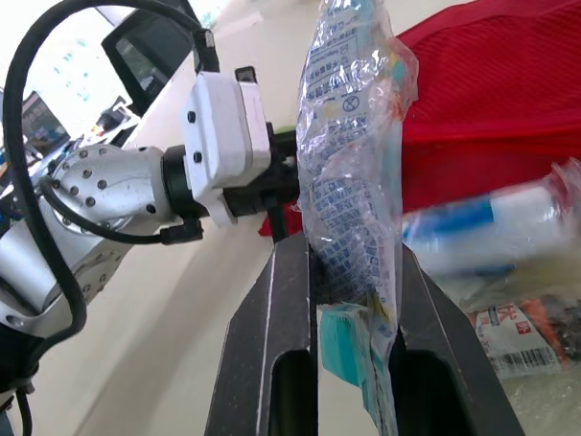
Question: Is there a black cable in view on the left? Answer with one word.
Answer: Yes

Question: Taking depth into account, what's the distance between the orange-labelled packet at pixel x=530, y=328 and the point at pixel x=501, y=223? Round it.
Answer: Around 5 cm, point to point.

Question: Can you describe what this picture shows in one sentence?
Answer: My dark gripper jaws are holding a crinkled clear plastic packet with blue printing above a pale table, with red fabric and other packaged items on the right and a white robot arm on the left.

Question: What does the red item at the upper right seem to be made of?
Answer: It seems to be made of fabric, possibly mesh.

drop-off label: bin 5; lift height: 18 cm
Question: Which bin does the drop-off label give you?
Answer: The drop-off label gives bin 5.

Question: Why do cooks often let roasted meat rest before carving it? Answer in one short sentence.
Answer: Resting helps the meat keep more of its juices when it is cut.

